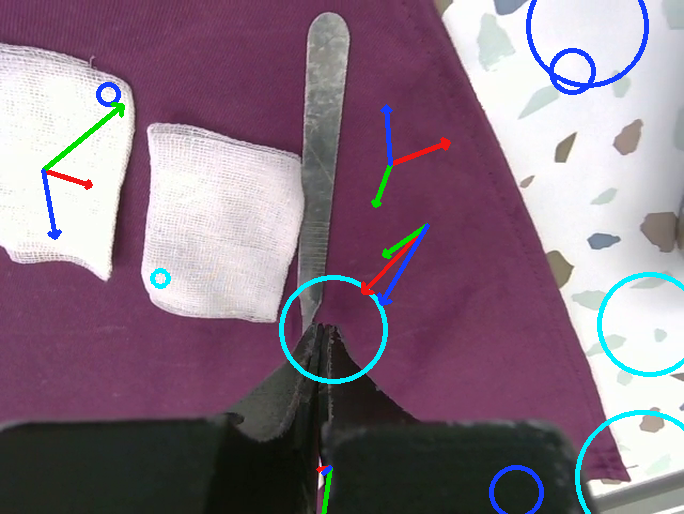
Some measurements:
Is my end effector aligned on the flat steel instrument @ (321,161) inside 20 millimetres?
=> no
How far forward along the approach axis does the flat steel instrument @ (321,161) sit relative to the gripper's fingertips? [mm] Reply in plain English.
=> Along the gripper's pointing direction, the flat steel instrument @ (321,161) lies ahead of the fingertips by 28 millimetres.
